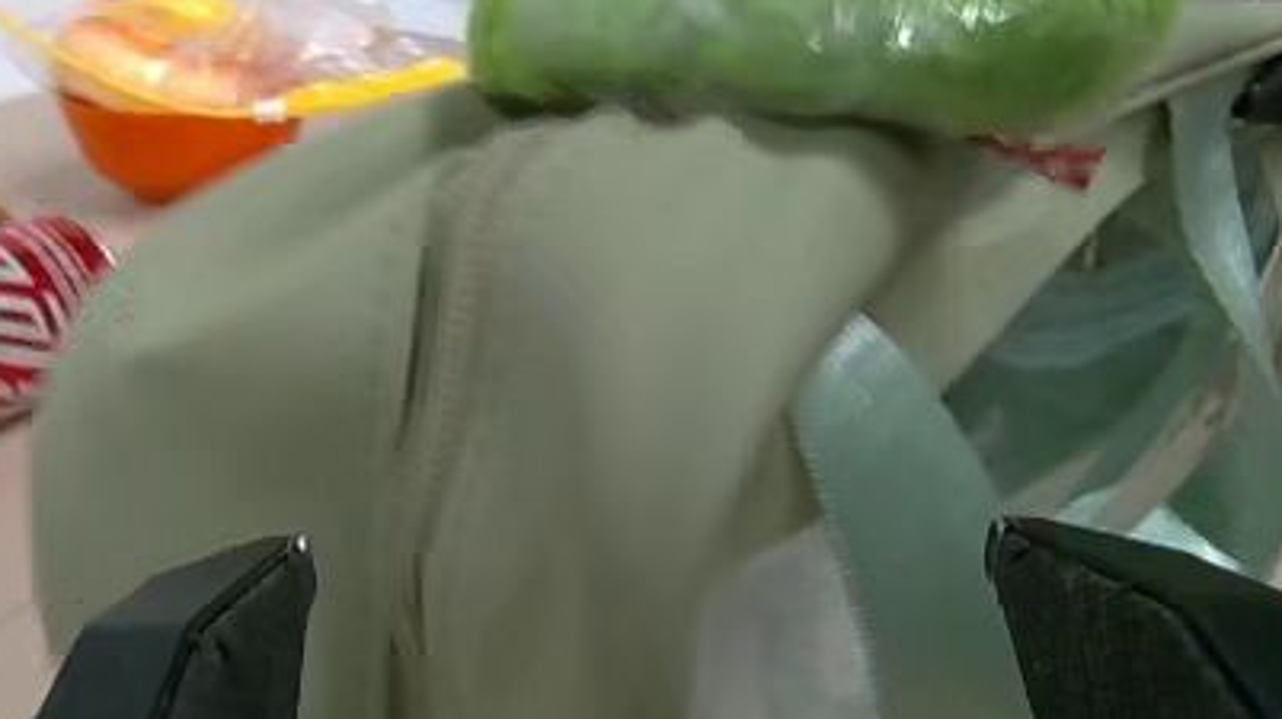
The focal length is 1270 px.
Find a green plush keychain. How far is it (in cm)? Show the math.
Location: (967, 4)
Edge pixels: (474, 1), (1181, 1)
Size in pixels = 1181 - 474 = 707 px
Real size ≈ 7.3 cm
Depth = focal length · real size / size in pixels = 1270 · 7.3 / 707 = 13.1 cm
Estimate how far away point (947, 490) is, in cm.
12.7
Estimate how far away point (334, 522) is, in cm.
12.4
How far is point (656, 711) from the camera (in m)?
0.115
